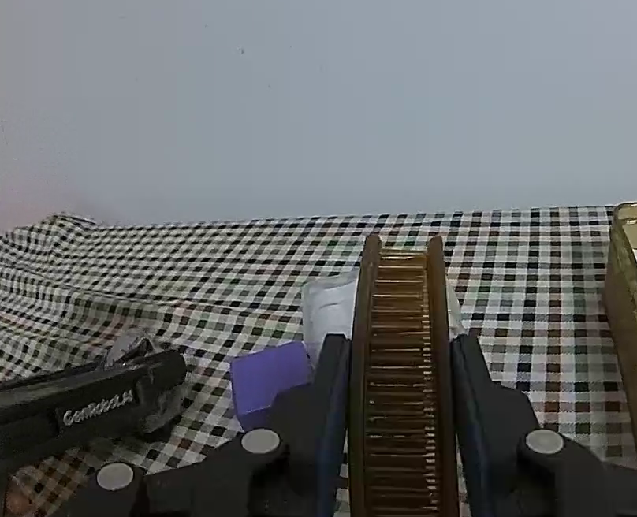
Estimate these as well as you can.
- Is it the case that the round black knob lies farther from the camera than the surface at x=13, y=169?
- I don't see a round black knob.
- Find the brown comb and give the pixel.
- x=404, y=414
- Identify whichever of the surface at x=559, y=300 and the surface at x=448, y=409 lies farther from the camera. Answer in a sentence.
- As for the surface at x=559, y=300 and the surface at x=448, y=409, the farther away is the surface at x=559, y=300.
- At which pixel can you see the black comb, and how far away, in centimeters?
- I can't see the black comb here.
